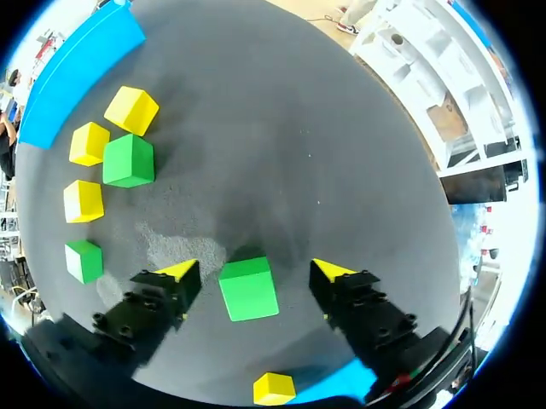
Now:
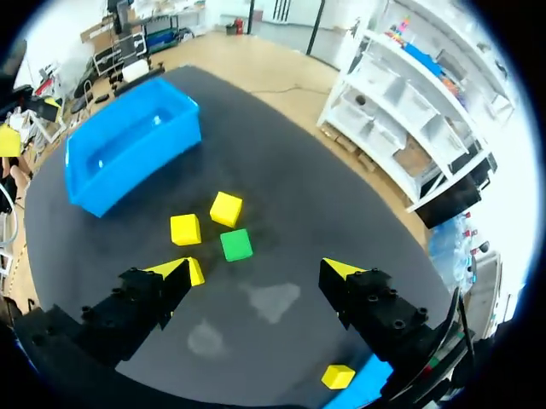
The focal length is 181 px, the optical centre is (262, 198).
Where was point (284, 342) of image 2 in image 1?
[189, 327]
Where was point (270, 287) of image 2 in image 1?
[167, 236]
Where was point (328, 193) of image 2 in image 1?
[314, 87]
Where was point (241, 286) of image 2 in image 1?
[131, 226]
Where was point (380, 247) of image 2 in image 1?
[399, 209]
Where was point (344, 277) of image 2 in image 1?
on the gripper
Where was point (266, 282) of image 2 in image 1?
[162, 226]
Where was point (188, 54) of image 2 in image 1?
out of view
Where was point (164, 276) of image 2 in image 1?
on the gripper
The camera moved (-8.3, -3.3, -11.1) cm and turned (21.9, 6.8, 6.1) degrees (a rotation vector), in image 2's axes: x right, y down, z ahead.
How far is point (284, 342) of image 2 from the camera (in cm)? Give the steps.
In image 1: (189, 327)
Lens distortion: too large to triangulate
Depth by eye ≈ 16.6 cm
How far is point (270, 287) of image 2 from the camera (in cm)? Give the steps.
In image 1: (167, 236)
Lens distortion: too large to triangulate
Depth by eye ≈ 19.6 cm
